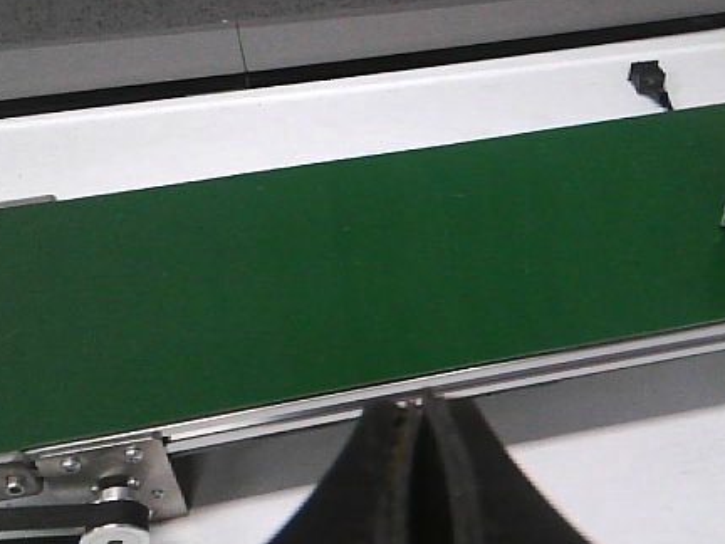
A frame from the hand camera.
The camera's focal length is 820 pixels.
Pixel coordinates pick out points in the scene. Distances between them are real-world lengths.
Query: Pixel (269,220) to pixel (722,329), how far?
Result: 8.8 in
Query: I need to know which of pixel (366,420) and pixel (657,383) is farther from the camera.
Result: pixel (657,383)
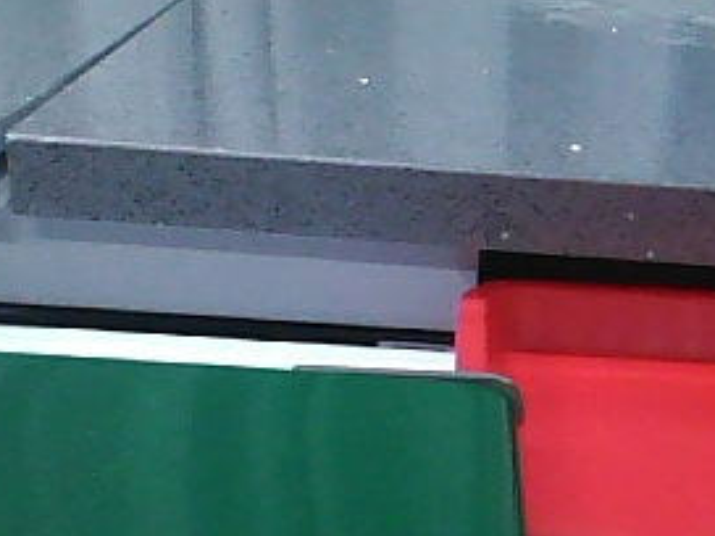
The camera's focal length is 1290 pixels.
Query: Pixel (235,392) to pixel (611,164), how far?
Result: 10.1 in
Query: I need to know which of pixel (235,392) and pixel (611,164) is farther from the camera.
Result: pixel (611,164)
